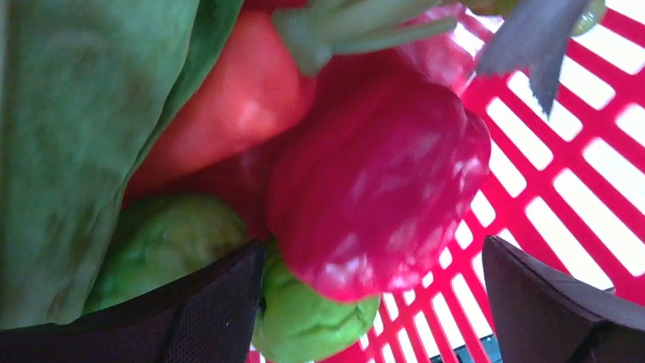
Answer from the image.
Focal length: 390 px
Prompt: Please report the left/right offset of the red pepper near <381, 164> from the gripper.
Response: right 0.2 cm

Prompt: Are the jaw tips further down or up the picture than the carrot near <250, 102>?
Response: down

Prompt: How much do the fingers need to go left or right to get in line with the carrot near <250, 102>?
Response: left 3.8 cm

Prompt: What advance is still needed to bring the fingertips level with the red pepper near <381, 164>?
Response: 1.2 cm

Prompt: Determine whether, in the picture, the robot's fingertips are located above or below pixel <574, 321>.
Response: above

